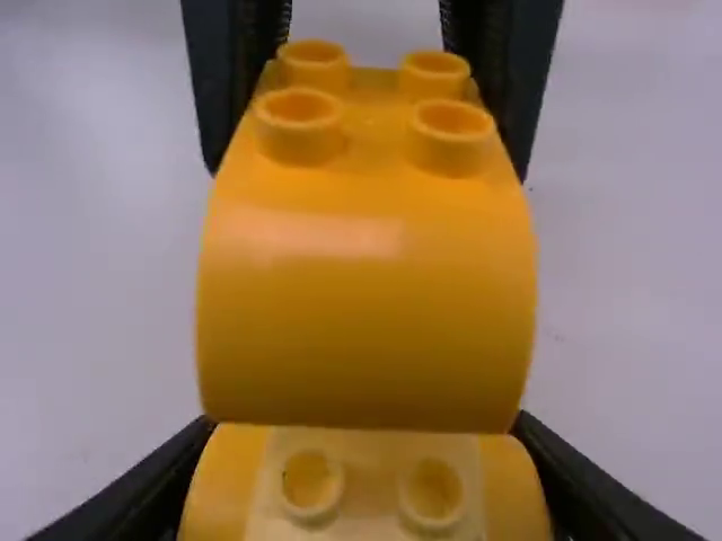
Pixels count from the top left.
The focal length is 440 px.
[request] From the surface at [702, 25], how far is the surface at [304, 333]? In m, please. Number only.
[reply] 0.371
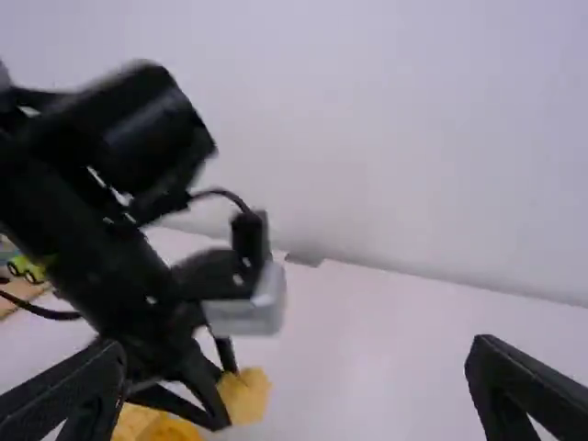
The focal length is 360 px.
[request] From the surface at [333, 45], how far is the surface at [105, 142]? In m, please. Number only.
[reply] 0.437
